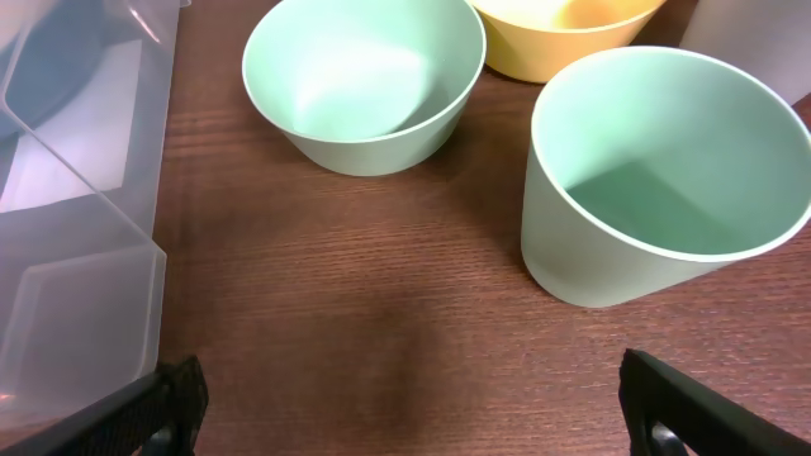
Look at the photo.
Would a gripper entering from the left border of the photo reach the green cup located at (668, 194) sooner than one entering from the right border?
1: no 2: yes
1
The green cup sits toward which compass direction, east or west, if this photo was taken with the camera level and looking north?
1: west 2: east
2
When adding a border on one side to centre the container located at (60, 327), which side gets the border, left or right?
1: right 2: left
2
